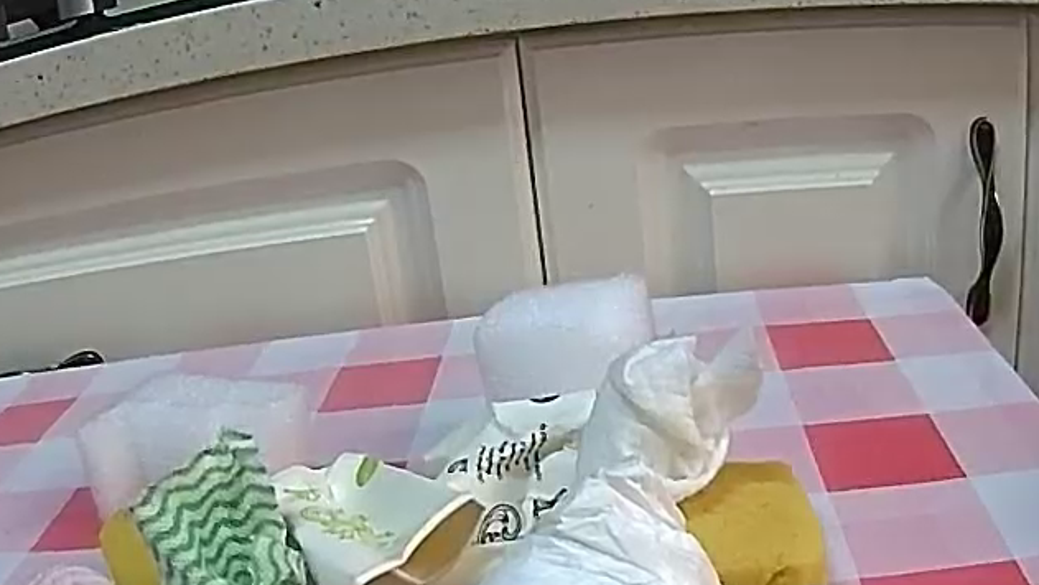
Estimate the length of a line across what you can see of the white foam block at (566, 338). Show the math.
Real span ≈ 7.0 cm
Opposite edges: (476, 352), (653, 326)
Span in the image = √((653 - 476)² + (352 - 326)²) = 179 px
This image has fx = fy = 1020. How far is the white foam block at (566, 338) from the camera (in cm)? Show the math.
Depth = focal length · real span / span in the image = 1020 · 7.0 / 179 = 39.9 cm
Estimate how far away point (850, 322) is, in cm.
53.0
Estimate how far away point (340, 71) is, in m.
0.529
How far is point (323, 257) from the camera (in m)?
0.582
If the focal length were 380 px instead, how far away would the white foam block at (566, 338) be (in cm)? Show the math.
Depth = focal length · real span / span in the image = 380 · 7.0 / 179 = 14.9 cm
